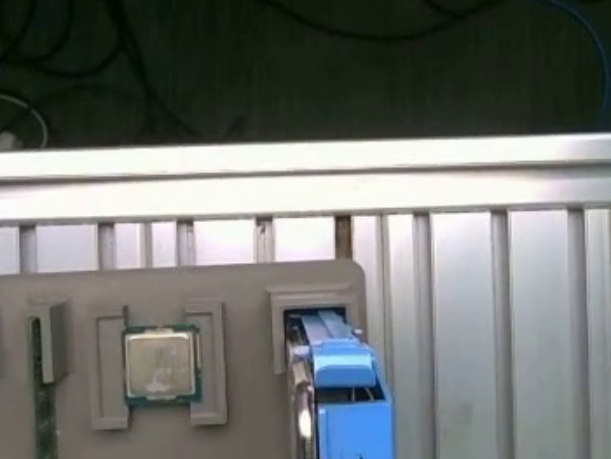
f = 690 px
Q1. Is the processor chip located at x=159, y=353 farther from the left or right edge of the photo?
A1. right

Q2. Pushing the processor chip located at x=159, y=353 rightward: does that bring it nearer the image centre?
A2. yes

